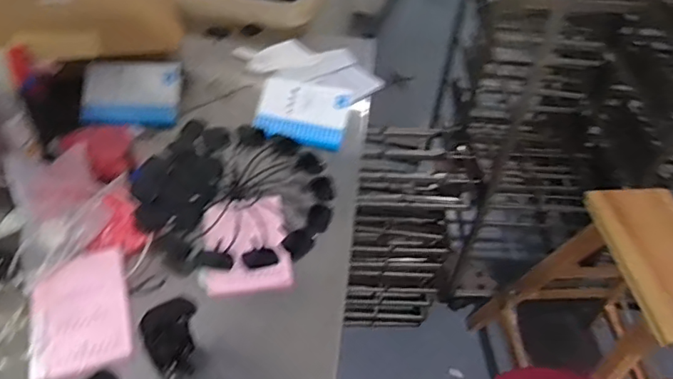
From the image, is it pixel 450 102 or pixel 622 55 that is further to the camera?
pixel 450 102

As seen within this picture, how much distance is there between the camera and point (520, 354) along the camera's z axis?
147.6 centimetres

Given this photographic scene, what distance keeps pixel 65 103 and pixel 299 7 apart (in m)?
0.592

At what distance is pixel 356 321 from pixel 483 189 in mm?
526

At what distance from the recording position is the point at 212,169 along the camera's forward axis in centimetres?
97.4

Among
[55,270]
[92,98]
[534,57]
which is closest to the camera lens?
[55,270]

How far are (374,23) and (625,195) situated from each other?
1782 mm

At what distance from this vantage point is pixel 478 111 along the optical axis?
167.3 centimetres

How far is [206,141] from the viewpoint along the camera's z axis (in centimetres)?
99.8

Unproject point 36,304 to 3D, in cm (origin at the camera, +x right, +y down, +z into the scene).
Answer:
(-41.5, 15.9, 75.6)

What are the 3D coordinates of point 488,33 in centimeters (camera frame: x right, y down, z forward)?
(42.5, -43.7, 152.6)

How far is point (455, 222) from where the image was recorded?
69.21 inches

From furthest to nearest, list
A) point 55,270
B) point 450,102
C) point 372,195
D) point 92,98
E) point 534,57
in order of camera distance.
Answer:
point 450,102
point 534,57
point 372,195
point 92,98
point 55,270

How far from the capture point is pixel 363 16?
260.3 centimetres

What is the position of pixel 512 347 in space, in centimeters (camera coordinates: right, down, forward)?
(48.4, 43.3, 150.0)

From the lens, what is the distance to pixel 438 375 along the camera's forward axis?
157.4cm

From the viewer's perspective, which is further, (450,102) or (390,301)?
(450,102)

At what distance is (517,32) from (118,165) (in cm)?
111.3

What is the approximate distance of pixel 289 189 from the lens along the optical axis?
941 millimetres

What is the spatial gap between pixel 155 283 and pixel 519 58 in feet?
3.929

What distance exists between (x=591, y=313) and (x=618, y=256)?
31.42 inches

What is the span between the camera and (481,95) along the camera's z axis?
5.358 ft

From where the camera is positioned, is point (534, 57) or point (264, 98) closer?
point (264, 98)
